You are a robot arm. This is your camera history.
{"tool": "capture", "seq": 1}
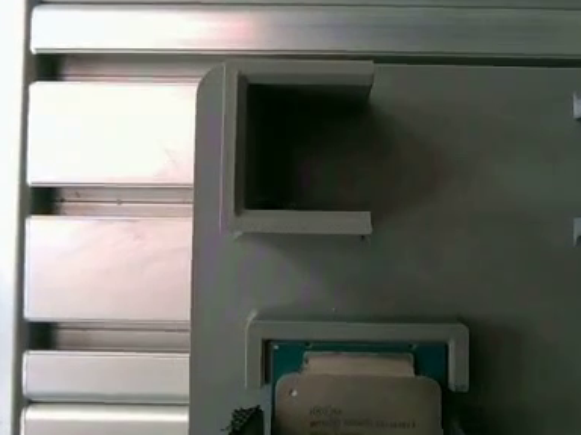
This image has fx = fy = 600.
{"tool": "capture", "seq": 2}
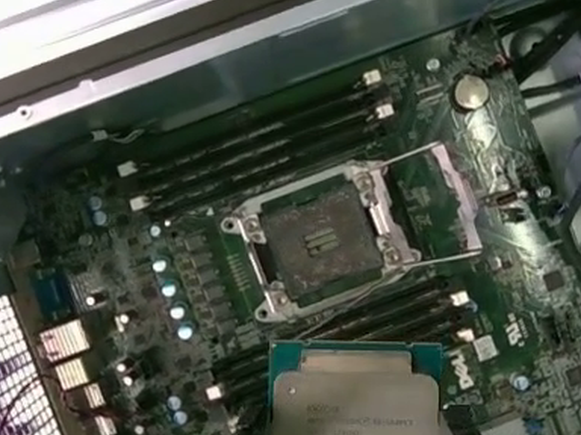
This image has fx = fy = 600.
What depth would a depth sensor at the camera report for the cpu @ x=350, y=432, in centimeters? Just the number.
15.4
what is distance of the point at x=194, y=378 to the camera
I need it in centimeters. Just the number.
35.7
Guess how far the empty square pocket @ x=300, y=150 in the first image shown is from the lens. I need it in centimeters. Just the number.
16.9
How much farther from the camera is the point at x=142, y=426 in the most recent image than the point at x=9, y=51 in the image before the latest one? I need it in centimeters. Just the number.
17.5
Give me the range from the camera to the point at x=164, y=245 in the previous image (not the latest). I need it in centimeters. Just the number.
17.8
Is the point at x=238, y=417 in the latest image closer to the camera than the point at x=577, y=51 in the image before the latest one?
No
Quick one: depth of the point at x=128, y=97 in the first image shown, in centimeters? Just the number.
17.8
